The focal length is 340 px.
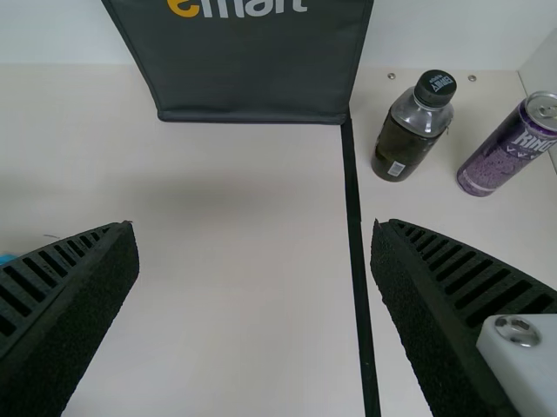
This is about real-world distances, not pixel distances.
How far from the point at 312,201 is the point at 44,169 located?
1.298ft

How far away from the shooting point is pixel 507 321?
62mm

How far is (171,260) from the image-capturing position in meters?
0.445

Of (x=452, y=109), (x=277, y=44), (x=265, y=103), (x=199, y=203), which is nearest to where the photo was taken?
(x=452, y=109)

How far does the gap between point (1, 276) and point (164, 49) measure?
41.8 cm

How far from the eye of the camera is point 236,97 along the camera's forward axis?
0.504m

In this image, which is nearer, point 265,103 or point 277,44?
point 277,44

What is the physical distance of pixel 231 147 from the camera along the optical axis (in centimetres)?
52.1

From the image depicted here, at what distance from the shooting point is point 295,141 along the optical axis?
0.528 m

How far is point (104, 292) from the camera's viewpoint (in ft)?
0.300

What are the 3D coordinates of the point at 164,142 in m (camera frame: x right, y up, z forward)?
(-0.176, 0.100, 0.522)

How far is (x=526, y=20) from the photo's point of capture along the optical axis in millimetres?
523

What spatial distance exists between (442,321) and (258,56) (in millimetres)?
431

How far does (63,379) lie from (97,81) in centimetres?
61.8

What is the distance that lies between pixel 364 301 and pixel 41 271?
0.394m

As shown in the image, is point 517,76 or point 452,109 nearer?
point 452,109

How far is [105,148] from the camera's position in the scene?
1.695 feet

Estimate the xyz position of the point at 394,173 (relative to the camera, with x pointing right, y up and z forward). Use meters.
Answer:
(0.160, 0.048, 0.474)

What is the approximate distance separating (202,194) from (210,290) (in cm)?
13.8

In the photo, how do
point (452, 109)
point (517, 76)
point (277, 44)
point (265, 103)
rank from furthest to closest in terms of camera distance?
1. point (517, 76)
2. point (265, 103)
3. point (277, 44)
4. point (452, 109)

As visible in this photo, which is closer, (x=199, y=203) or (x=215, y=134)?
(x=199, y=203)

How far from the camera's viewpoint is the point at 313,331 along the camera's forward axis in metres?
0.411

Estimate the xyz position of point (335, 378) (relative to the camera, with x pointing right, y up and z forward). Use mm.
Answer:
(64, -195, 389)
